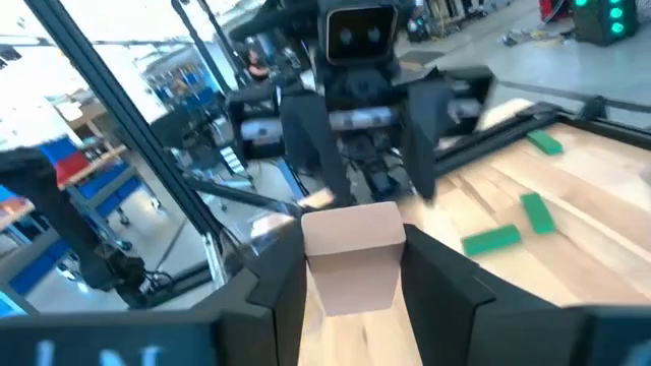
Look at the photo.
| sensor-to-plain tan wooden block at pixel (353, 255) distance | 9 centimetres |
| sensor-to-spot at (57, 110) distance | 386 centimetres |
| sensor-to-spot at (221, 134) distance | 211 centimetres |
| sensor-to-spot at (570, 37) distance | 323 centimetres |
